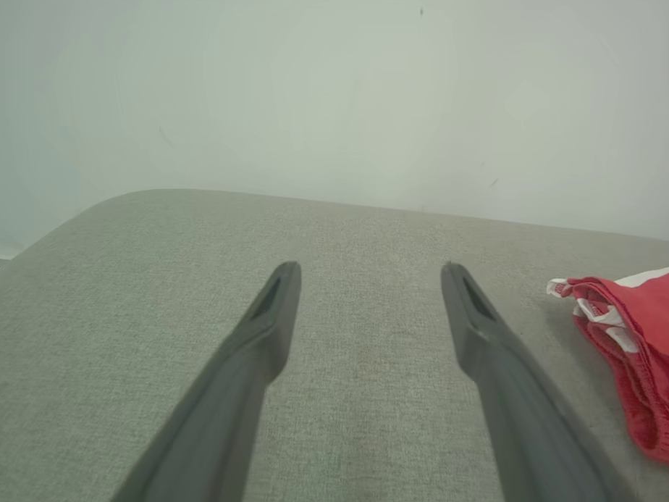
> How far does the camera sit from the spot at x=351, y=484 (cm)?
17.7 centimetres
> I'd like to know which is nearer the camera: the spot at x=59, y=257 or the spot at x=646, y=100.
the spot at x=59, y=257
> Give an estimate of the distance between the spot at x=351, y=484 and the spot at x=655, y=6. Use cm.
75.0 centimetres
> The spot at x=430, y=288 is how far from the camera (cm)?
30.5 centimetres
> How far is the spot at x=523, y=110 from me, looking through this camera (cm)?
57.0 centimetres
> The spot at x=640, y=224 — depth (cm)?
65.1 centimetres
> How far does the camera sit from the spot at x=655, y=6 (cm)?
48.0 centimetres
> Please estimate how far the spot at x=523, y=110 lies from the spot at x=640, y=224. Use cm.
35.9 centimetres
